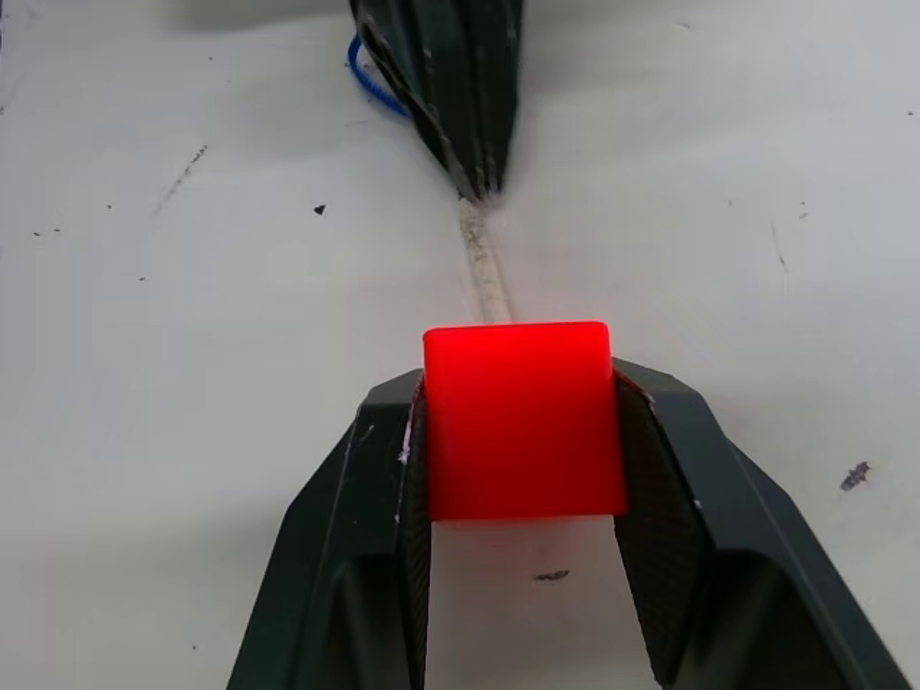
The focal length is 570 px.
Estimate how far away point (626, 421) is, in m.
0.080
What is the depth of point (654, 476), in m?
0.070
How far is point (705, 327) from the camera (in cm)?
11.1
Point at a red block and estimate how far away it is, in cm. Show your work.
Position in the image: (519, 396)
Endpoints: (520, 325), (527, 518)
Size in the image = √((527 - 520)² + (518 - 325)²) = 193 px
True size ≈ 2.8 cm
Distance from the camera = focal length · true size / size in the image = 570 · 2.8 / 193 = 8.3 cm
